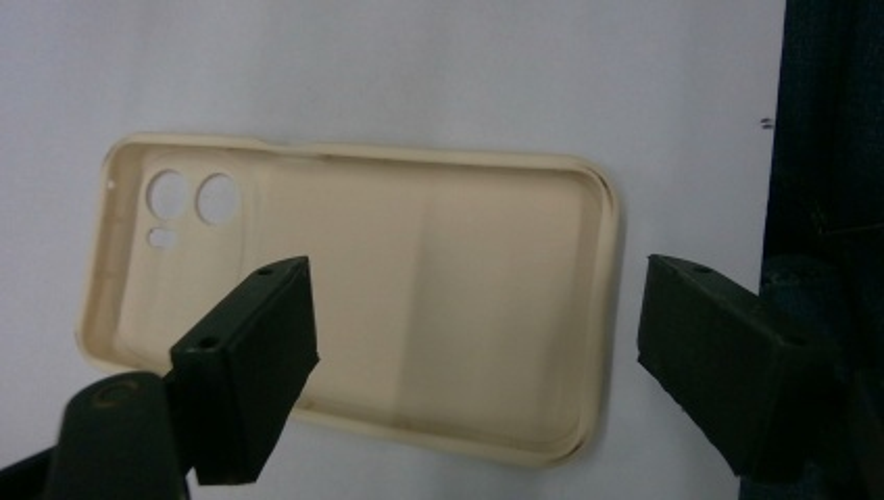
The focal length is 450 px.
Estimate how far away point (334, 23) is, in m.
0.152
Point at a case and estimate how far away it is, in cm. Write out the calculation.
Position in the image: (418, 282)
Opposite edges: (333, 421), (365, 146)
Apparent size = sqrt((365 - 333)^2 + (421 - 146)^2) = 277 px
Actual size: about 8.7 cm
Distance from the camera = focal length * actual size / apparent size = 450 * 8.7 / 277 = 14.1 cm
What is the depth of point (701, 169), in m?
0.122
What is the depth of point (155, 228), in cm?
16.2
